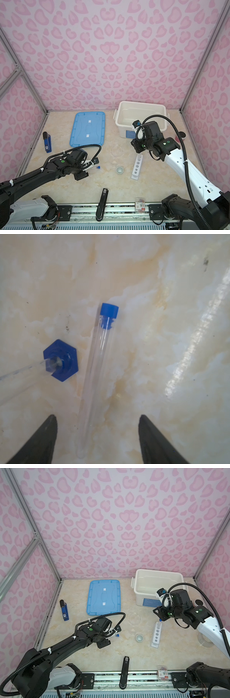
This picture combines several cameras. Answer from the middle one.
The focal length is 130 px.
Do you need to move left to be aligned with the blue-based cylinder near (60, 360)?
Yes.
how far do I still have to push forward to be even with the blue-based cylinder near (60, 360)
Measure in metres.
0.053 metres.
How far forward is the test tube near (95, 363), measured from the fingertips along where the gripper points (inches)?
2.1 inches.
